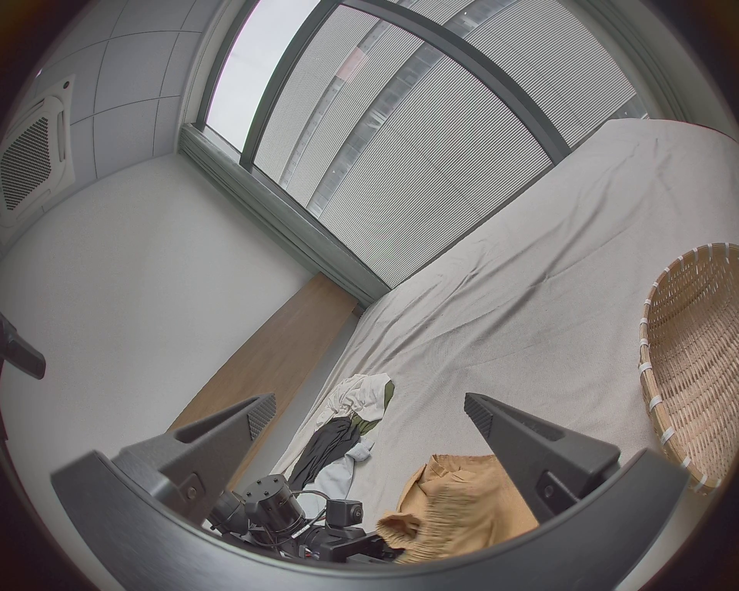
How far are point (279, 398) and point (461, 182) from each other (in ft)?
4.916

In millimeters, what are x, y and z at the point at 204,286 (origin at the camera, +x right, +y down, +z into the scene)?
(-1013, -59, 1021)

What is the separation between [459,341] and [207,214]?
1.822m

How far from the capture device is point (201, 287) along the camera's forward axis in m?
1.006

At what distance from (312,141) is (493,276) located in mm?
1336

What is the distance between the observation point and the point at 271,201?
1.269m

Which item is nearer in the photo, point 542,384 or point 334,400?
point 542,384

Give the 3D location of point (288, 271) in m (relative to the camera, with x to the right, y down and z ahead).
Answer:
(-0.608, -0.193, 1.447)

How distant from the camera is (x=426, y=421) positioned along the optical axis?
0.373 m

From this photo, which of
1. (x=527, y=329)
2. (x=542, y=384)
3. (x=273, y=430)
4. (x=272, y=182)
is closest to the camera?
(x=542, y=384)

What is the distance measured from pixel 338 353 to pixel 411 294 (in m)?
0.649

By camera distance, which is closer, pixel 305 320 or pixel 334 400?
pixel 334 400

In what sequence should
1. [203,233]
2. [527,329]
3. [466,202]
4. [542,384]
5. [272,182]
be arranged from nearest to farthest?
1. [542,384]
2. [527,329]
3. [466,202]
4. [203,233]
5. [272,182]

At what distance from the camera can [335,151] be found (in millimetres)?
1086

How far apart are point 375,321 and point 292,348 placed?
1.672ft

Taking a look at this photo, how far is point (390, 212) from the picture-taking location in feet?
3.909

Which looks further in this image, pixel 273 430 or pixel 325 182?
pixel 325 182

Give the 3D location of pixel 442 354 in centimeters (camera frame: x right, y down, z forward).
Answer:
(19.3, 15.1, 48.9)

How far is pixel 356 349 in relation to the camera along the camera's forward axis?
1057 mm

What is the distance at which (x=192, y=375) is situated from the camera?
0.775 m

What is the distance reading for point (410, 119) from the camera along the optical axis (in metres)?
0.844

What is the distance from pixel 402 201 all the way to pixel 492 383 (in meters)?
1.095

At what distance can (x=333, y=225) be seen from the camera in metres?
1.399
